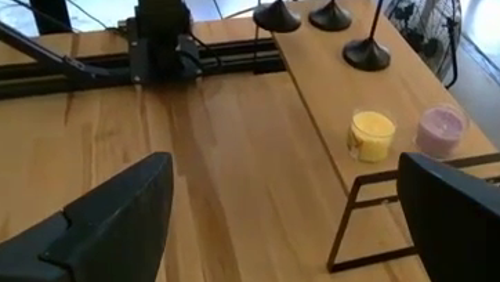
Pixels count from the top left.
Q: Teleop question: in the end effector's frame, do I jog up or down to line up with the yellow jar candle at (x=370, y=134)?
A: down
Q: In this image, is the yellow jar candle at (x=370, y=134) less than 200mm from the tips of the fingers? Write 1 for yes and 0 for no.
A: 0
